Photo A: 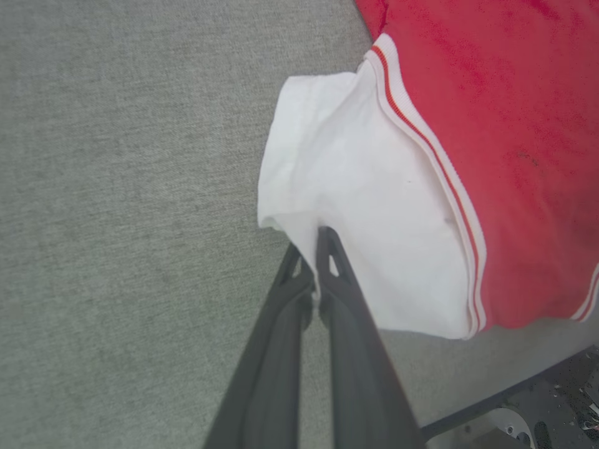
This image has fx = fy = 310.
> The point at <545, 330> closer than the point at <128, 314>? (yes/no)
No.
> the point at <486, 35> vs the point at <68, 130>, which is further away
point at <486, 35>
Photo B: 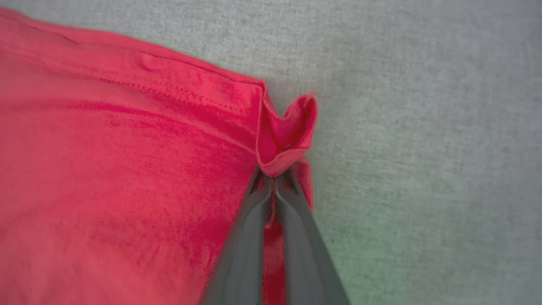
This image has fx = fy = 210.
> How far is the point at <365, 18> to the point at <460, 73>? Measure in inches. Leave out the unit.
1.9
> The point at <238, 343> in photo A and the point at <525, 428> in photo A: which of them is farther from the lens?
point at <525, 428> in photo A
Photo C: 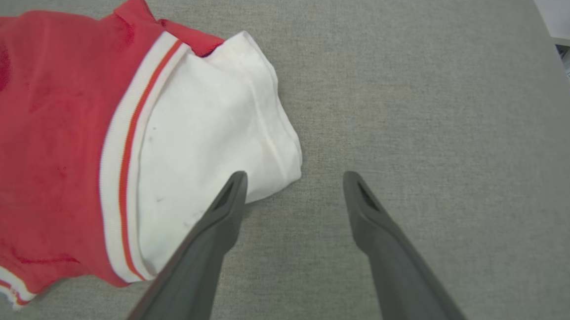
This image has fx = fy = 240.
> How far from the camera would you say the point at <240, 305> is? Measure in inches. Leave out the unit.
5.7
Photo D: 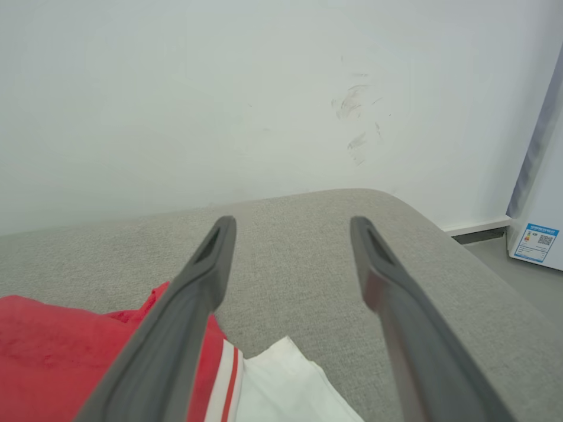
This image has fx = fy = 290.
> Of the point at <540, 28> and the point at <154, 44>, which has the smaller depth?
point at <154, 44>
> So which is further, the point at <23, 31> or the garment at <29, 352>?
point at <23, 31>
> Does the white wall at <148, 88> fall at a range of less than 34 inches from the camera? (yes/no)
Yes.
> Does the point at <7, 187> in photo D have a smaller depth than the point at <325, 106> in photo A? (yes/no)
No.
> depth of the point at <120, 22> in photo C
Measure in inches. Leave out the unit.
5.8
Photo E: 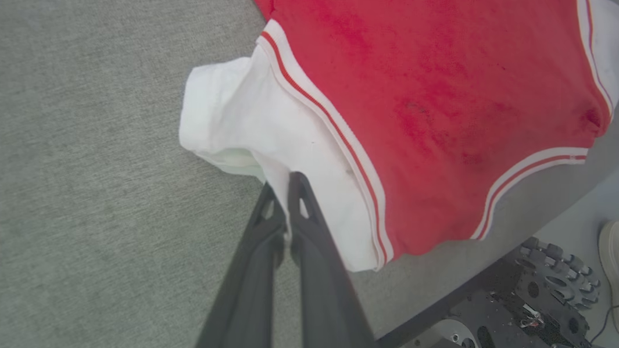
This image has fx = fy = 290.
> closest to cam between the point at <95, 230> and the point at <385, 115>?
point at <95, 230>
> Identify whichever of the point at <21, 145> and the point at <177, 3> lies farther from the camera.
point at <177, 3>
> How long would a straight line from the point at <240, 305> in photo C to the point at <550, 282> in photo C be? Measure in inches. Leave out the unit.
8.8
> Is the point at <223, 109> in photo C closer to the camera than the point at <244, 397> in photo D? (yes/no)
Yes.
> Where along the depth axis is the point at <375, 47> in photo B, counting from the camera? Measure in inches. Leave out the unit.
3.5
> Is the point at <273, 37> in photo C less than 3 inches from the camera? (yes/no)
No.
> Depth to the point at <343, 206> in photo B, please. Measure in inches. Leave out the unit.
3.6
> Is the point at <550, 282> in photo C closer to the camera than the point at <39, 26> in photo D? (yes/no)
Yes.
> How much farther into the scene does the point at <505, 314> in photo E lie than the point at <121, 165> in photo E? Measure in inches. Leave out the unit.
12.7
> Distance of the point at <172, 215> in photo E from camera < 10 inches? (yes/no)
Yes.
